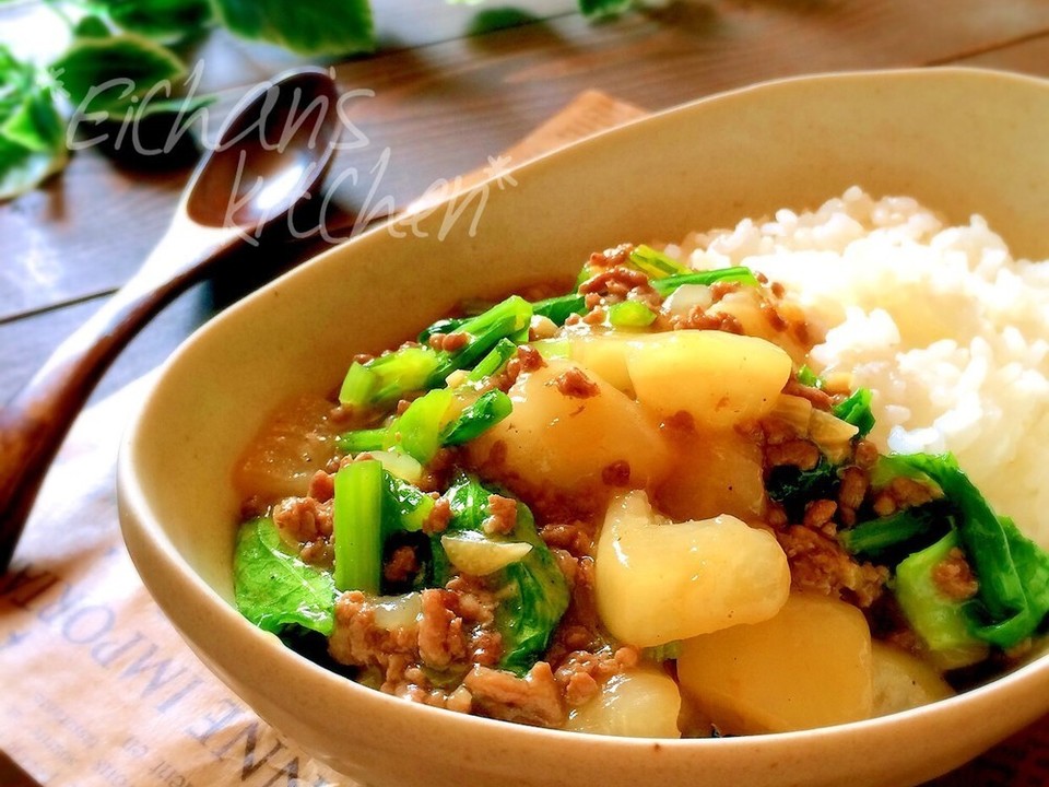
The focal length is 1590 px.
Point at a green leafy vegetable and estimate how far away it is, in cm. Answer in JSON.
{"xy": [516, 580], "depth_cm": 28.5}
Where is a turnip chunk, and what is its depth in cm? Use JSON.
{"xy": [782, 670], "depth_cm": 28.4}
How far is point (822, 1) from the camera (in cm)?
59.1
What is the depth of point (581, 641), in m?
0.28
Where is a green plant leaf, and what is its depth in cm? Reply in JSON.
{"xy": [115, 72], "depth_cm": 54.0}
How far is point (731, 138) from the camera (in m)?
0.41
